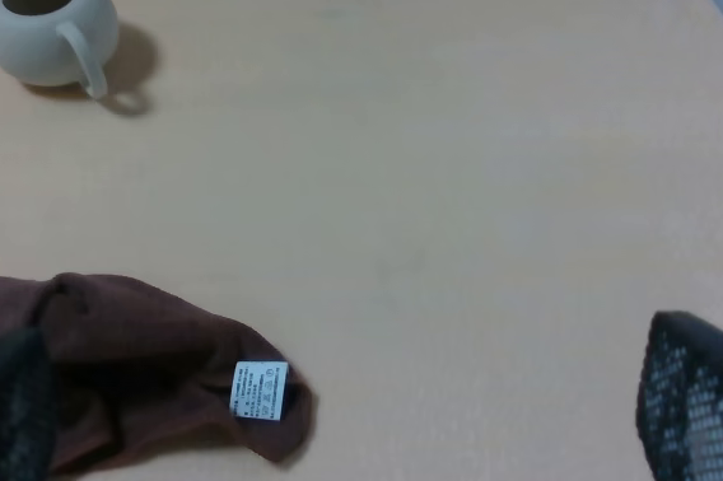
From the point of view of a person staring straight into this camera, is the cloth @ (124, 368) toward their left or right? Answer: right
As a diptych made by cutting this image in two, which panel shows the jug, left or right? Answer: left
